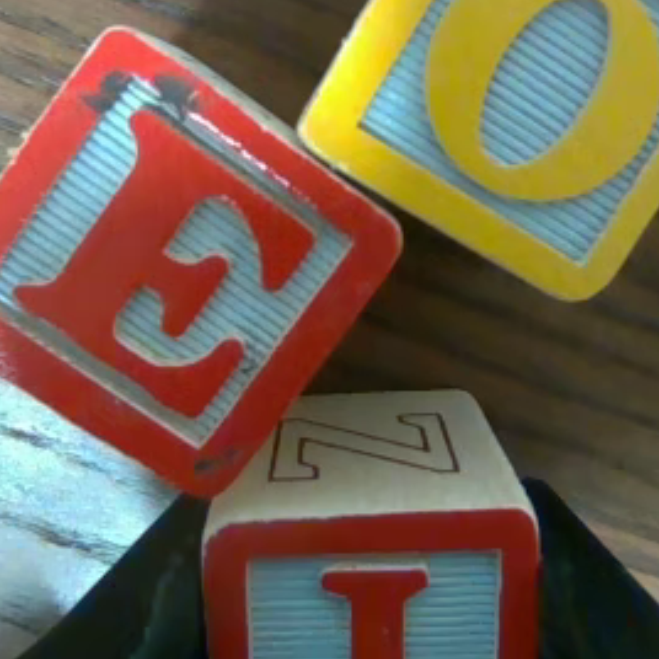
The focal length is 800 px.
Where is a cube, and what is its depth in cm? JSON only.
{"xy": [370, 529], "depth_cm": 6.9}
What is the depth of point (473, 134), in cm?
6.5
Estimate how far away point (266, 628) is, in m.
0.071
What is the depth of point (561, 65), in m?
0.065
